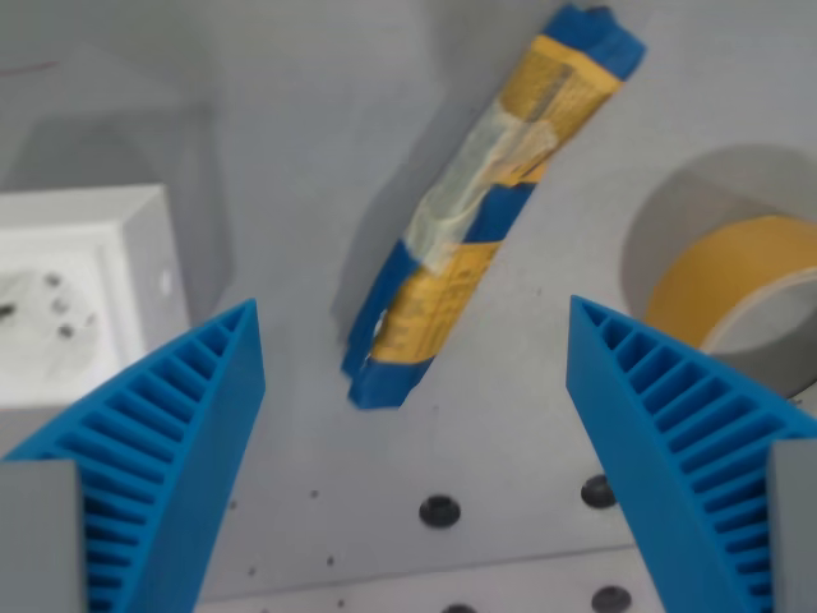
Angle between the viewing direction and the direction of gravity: 23°
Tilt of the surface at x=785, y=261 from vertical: 2°
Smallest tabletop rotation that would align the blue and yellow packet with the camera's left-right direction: 61°
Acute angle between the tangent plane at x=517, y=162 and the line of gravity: 46°
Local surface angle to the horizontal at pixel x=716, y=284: 90°
